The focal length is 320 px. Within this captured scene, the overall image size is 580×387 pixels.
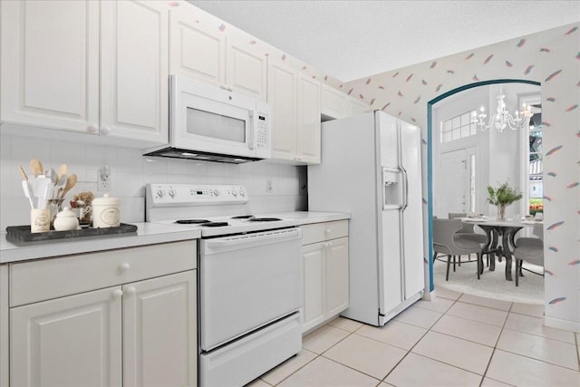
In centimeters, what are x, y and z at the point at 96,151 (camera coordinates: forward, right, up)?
(189, -115, 25)

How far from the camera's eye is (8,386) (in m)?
1.07

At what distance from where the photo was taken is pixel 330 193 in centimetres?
292

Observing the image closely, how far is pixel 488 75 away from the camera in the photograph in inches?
117

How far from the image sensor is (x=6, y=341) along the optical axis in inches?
41.8

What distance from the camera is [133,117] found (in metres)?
1.72

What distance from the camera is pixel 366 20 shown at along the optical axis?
259 centimetres

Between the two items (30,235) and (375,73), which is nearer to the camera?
(30,235)

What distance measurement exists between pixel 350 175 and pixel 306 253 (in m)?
0.85

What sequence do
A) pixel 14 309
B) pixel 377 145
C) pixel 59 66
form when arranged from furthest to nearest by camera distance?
pixel 377 145, pixel 59 66, pixel 14 309

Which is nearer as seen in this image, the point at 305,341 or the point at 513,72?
the point at 305,341

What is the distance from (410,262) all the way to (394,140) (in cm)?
116

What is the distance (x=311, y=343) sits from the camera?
2.33 m

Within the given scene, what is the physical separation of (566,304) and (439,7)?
2538mm

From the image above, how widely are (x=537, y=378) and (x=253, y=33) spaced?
3.22 m

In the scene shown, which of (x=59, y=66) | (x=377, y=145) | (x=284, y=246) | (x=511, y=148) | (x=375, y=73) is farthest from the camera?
(x=511, y=148)

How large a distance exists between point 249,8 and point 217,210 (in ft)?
5.14

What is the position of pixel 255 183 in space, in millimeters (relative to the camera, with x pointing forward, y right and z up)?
(2820, -310, 88)

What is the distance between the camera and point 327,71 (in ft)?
12.1

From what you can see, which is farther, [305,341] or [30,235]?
[305,341]

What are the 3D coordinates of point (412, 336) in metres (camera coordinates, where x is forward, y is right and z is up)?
(2.43, 0.94, -1.10)

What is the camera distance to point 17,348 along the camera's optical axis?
3.55ft

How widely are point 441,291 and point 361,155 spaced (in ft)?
6.60
